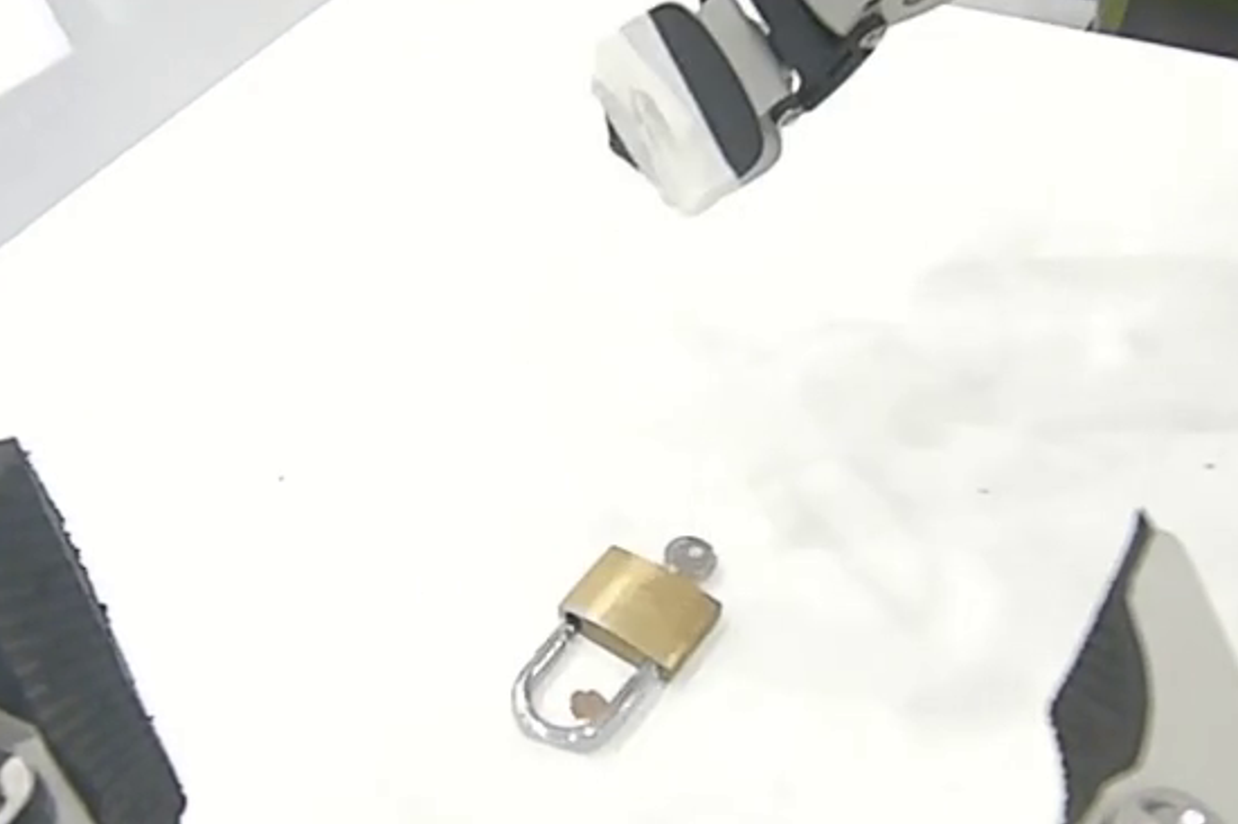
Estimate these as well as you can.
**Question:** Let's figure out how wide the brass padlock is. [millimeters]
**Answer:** Looks like 42 mm.

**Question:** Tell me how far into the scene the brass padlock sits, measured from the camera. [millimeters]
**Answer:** The depth is 357 mm.

